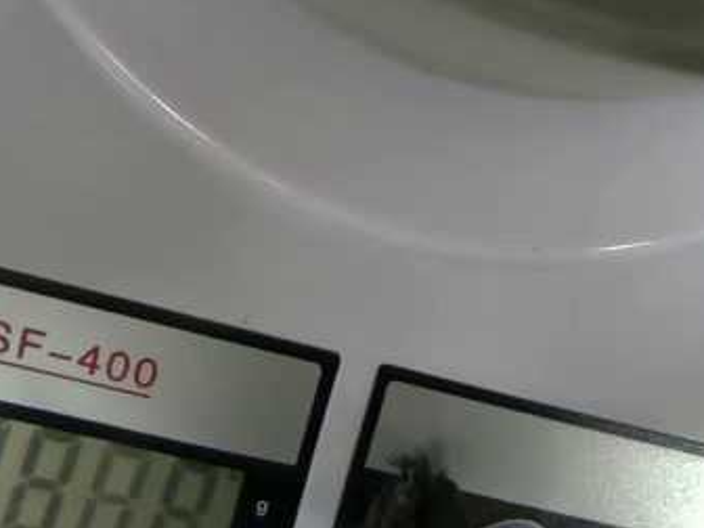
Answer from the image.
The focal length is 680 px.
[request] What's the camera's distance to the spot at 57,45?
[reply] 9.5cm.
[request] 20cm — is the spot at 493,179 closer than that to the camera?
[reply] Yes.
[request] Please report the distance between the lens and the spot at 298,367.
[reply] 9.7cm.
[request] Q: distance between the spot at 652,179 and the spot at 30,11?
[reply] 8.9cm.
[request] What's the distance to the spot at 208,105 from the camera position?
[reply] 9.5cm.
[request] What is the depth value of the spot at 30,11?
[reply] 9.5cm.
